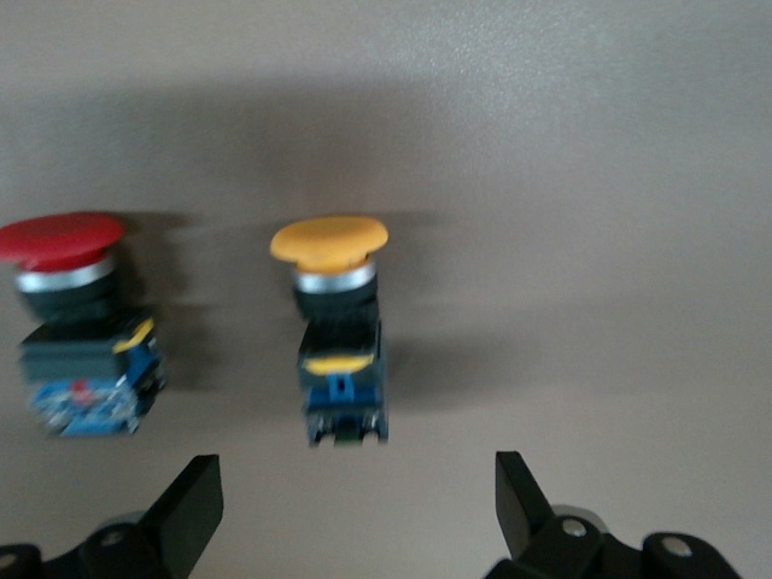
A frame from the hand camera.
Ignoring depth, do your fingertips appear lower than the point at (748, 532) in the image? no
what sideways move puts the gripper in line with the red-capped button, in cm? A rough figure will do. left 9
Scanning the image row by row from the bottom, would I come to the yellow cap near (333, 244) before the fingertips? no
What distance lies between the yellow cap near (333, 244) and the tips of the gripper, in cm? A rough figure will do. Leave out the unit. 8
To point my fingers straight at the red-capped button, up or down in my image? up
